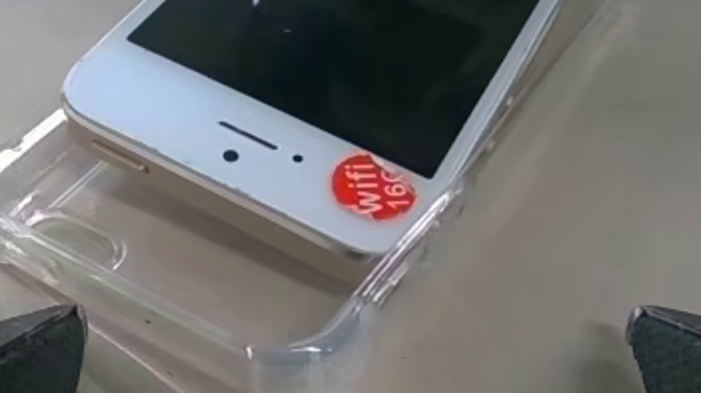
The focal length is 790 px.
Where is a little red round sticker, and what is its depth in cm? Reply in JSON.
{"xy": [370, 190], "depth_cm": 10.8}
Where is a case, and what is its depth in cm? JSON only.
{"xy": [250, 330], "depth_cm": 10.8}
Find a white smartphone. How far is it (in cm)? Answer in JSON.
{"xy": [316, 86], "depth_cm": 11.8}
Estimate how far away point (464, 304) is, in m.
0.113
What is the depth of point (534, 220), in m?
0.122
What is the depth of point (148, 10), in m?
0.125
